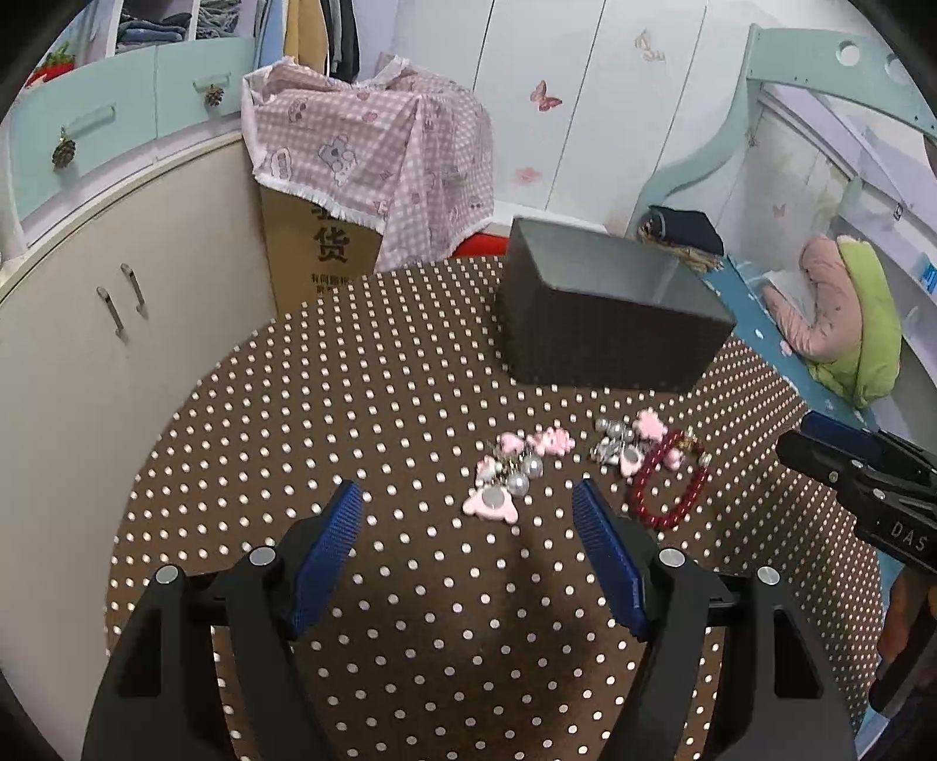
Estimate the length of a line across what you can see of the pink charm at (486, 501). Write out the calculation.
Physical span ≈ 2.2 cm
Edges: (468, 498), (515, 507)
Span in the image = √((515 - 468)² + (507 - 498)²) = 48 px
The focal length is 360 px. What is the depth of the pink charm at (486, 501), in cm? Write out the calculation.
Distance from the camera = focal length · physical span / span in the image = 360 · 2.2 / 48 = 16.5 cm
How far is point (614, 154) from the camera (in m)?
1.166
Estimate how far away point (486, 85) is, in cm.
102.1
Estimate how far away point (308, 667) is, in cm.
9.8
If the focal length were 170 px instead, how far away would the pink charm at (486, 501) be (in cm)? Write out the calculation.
Distance from the camera = focal length · physical span / span in the image = 170 · 2.2 / 48 = 7.8 cm
